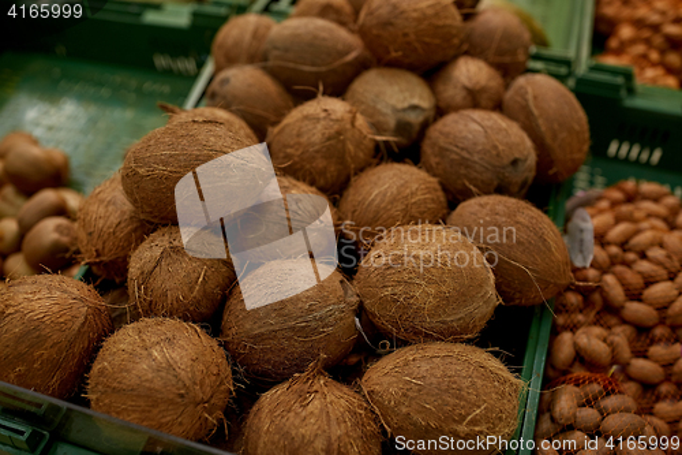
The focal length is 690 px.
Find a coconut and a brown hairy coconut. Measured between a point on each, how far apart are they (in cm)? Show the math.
Coconut: pixel (443, 395), depth ~ 53.1 cm
Brown hairy coconut: pixel (162, 377), depth ~ 51.0 cm
Difference across the image ~ 21.2 cm
Depth difference = 53.1 - 51.0 = 2.1 cm
Distance = sqrt(difference across the image**2 + depth difference**2) = sqrt(21.2**2 + 2.1**2) = 21.3 cm
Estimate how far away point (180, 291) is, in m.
0.580
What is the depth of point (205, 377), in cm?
52.4
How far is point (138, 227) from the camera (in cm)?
64.6
